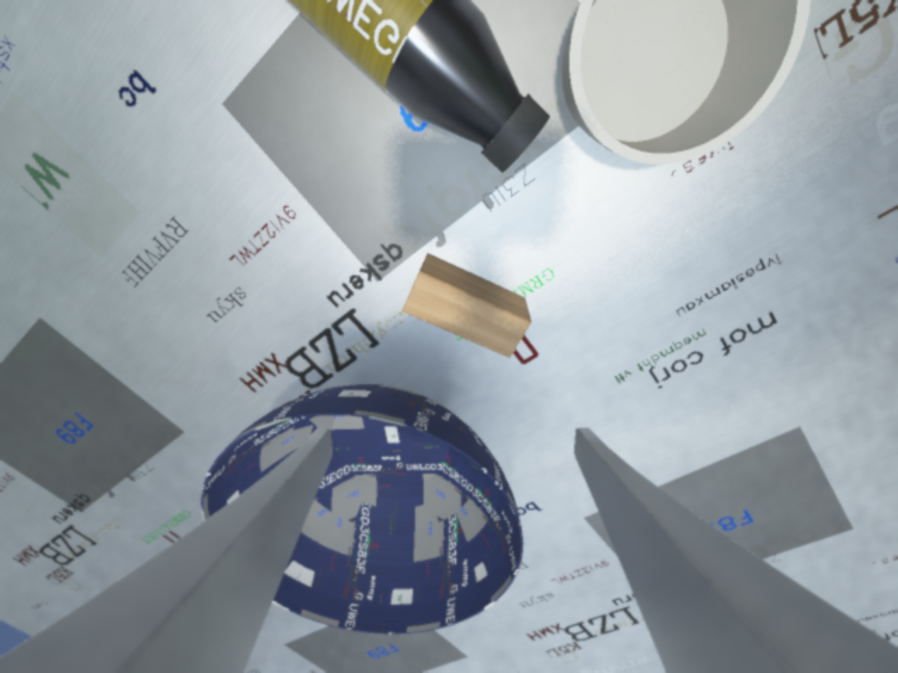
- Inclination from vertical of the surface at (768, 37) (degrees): 5
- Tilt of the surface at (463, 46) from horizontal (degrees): 29
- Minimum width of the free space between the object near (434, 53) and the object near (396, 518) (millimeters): 114
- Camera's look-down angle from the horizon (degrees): 63
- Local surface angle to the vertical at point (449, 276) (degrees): 1
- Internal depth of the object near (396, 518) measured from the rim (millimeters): 77
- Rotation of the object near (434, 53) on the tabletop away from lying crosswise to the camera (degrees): 40
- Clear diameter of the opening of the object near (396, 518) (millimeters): 167
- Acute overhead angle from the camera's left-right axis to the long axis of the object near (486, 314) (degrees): 24
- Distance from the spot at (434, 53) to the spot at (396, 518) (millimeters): 278
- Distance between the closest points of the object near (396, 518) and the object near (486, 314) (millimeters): 37
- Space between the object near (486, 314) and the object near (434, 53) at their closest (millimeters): 55
